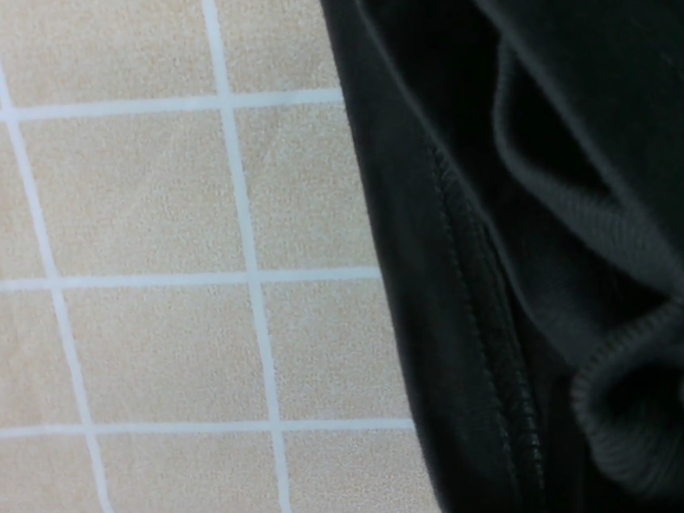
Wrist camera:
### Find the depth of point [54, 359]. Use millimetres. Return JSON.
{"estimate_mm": 183}

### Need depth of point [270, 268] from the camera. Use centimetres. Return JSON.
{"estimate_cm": 16.2}

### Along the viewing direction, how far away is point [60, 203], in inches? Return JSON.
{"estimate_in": 6.5}

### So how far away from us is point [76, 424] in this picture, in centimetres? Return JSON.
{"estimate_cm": 19.0}

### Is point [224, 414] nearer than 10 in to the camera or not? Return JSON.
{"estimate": true}

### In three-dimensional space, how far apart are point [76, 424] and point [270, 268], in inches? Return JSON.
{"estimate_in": 2.8}

